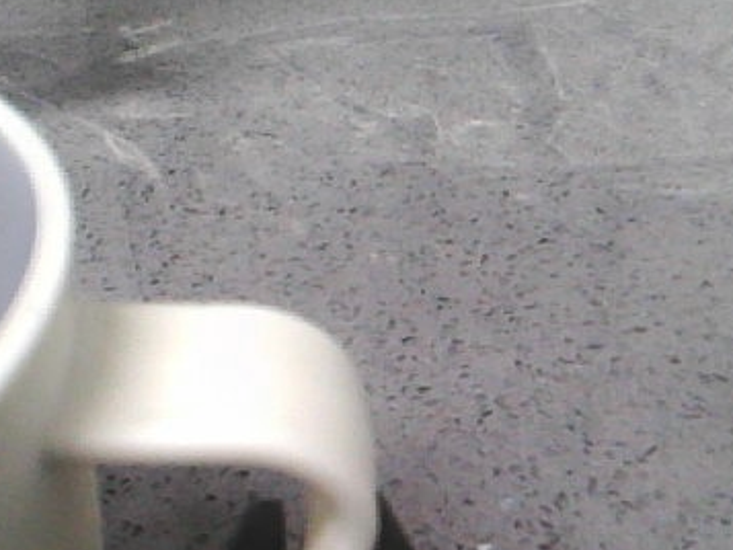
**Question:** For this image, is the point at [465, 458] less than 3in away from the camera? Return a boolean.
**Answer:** false

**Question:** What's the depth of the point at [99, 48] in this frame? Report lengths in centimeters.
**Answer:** 34.6cm

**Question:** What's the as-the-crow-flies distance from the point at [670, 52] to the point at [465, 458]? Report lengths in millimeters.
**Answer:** 205mm

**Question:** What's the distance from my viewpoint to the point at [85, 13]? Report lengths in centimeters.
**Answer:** 37.1cm

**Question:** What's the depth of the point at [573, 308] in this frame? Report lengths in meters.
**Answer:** 0.231m

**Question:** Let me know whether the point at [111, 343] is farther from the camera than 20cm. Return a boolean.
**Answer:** false

